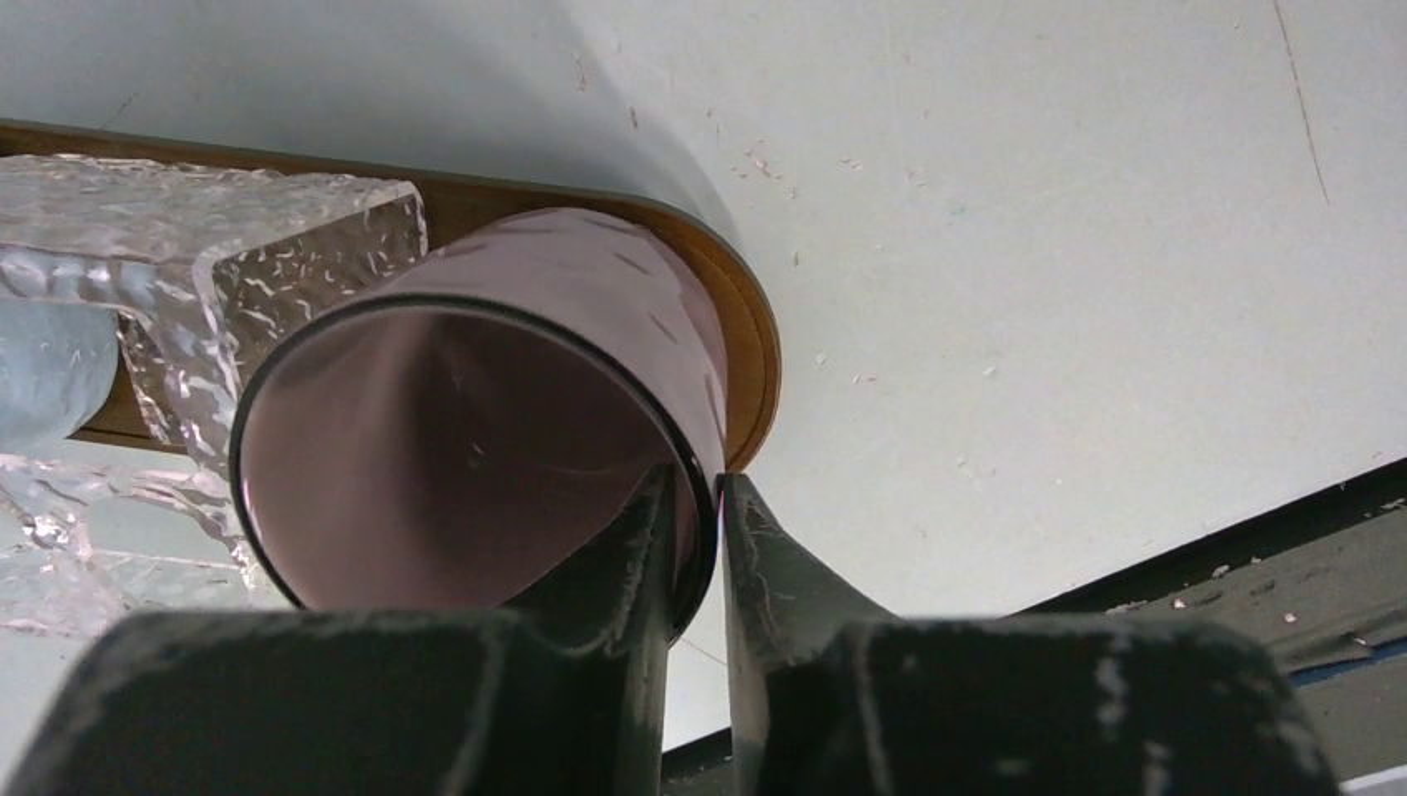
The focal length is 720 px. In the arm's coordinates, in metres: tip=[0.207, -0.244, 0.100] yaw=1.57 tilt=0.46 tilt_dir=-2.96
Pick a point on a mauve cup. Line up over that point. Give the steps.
Mauve cup: pixel (462, 415)
Spot straight below the gripper: (719, 390)
Gap right in the picture ≈ -0.067 m
Gap up in the picture ≈ -0.002 m
Picture right, in the arm's axes = (cos(yaw), sin(yaw)) = (cos(1.57), sin(1.57)) = (0.001, 1.000)
Picture up, in the arm's axes = (-sin(yaw), cos(yaw)) = (-1.000, 0.001)
Move = gap right × picture right + gap up × picture up = -0.067 × (0.001, 1.000) + (-0.002) × (-1.000, 0.001) = (0.002, -0.067) m
Goal = tip + move = (0.207, -0.244) + (0.002, -0.067) = (0.209, -0.311) m
Distance to move = √(0.002² + (-0.067)²) = 0.067 m
Lined up before the move (within 0.02 m)? 0.067 ≥ 0.02, so no
